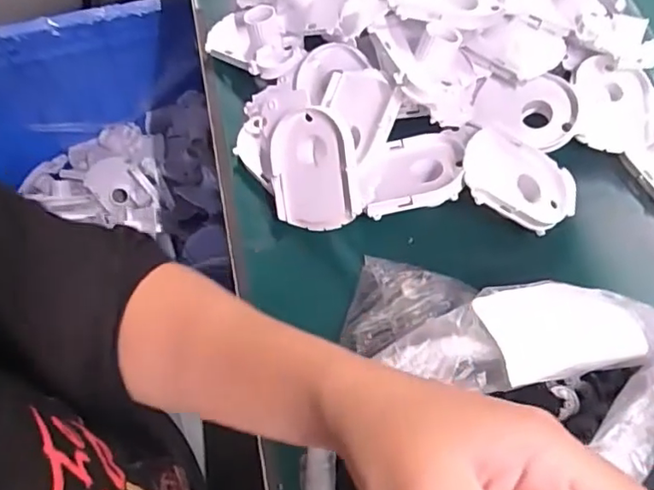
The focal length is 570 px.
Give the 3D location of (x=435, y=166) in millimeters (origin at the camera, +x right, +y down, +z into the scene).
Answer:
(81, -59, 432)

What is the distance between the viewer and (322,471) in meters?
0.305

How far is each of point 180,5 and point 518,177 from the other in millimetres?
522

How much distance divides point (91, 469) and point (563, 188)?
1.208 feet

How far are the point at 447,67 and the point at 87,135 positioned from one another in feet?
2.114

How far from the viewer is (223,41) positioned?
507 mm

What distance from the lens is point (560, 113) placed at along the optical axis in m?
0.449

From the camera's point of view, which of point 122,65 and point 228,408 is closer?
point 228,408

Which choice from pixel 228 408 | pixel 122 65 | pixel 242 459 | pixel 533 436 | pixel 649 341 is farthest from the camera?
pixel 122 65

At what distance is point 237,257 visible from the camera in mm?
437

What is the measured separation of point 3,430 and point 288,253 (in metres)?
0.248

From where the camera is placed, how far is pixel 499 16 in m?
0.424

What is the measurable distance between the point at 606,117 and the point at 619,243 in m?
0.106

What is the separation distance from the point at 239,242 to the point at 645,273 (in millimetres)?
299

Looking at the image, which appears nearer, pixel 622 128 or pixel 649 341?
pixel 649 341

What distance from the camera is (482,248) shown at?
42.7 centimetres

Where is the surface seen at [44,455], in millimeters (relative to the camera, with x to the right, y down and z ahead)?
(-107, 80, 217)

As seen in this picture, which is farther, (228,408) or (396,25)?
(396,25)

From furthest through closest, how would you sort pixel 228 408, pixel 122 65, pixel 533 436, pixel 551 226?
pixel 122 65
pixel 551 226
pixel 228 408
pixel 533 436

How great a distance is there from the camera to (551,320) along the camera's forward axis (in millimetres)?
329

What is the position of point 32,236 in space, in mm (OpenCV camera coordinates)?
(-144, -4, 280)

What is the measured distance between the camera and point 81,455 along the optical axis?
9.23 inches

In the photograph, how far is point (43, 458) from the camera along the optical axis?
216 mm
